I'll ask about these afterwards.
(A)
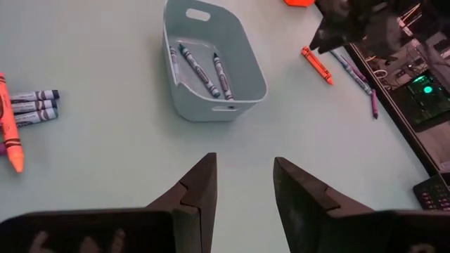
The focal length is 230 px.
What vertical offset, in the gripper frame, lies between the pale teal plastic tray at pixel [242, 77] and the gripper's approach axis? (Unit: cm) up 1.1cm
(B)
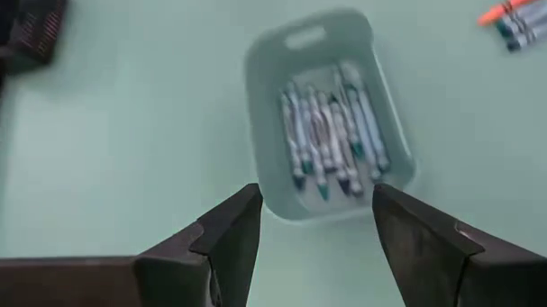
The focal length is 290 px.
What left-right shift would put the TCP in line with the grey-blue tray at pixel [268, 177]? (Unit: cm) left 2.5cm
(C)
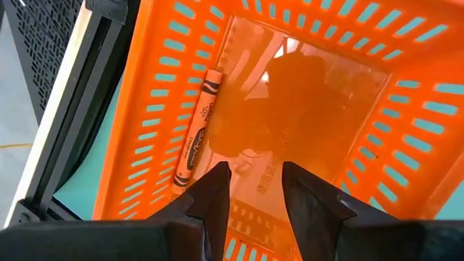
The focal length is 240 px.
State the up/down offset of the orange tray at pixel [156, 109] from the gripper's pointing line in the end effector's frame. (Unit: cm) up 2.9cm
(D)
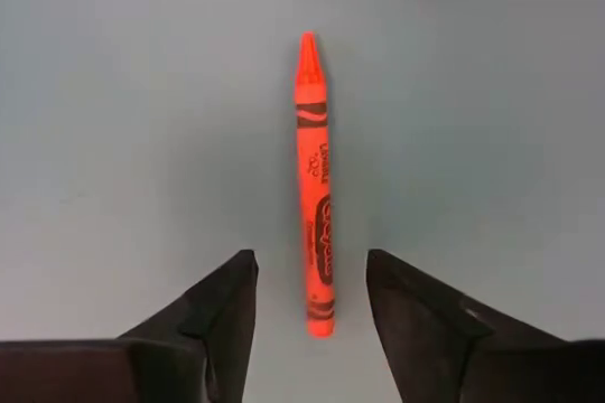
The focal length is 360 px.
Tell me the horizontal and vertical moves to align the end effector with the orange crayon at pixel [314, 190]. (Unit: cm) right 0.0cm, up 2.4cm
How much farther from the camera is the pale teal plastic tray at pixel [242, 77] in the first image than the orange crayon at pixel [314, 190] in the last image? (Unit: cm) 19.7cm
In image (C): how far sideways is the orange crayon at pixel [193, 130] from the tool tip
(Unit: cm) left 3.3cm
